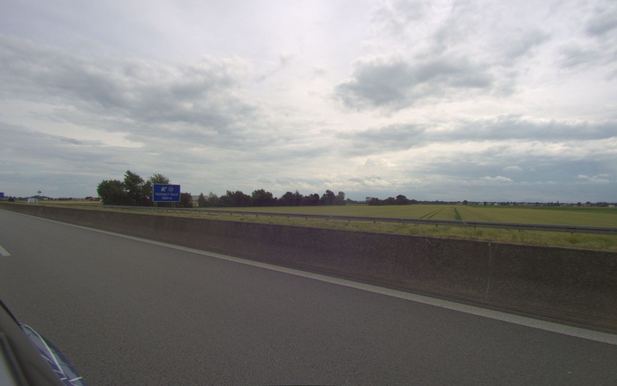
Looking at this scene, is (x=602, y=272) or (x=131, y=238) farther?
(x=131, y=238)

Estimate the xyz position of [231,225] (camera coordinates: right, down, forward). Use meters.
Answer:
(-1.97, 0.90, 8.76)

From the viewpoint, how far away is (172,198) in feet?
157

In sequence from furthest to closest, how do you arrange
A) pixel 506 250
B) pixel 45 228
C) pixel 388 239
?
pixel 45 228 → pixel 388 239 → pixel 506 250

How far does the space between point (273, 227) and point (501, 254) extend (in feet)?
15.3

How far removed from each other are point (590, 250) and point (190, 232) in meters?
9.39

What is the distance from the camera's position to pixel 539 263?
417 centimetres

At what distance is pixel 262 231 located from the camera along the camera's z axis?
25.7 feet

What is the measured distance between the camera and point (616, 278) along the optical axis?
3658 millimetres

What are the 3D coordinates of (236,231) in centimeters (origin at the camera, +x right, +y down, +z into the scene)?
(-178, 103, 858)

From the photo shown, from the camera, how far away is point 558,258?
4.07 meters

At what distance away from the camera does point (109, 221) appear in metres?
15.1

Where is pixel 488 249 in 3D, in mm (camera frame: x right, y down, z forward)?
(2649, 805, 4583)

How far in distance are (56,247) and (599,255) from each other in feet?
41.1

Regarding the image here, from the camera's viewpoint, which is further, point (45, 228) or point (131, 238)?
point (45, 228)

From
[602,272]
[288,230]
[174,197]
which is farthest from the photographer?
[174,197]

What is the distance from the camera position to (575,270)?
392cm

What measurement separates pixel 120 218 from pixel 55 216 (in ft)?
40.4

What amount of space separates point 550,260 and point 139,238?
472 inches

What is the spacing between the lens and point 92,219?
668 inches

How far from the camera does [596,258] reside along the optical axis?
3810mm

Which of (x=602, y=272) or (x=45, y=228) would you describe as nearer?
(x=602, y=272)

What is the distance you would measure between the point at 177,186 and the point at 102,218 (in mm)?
33933
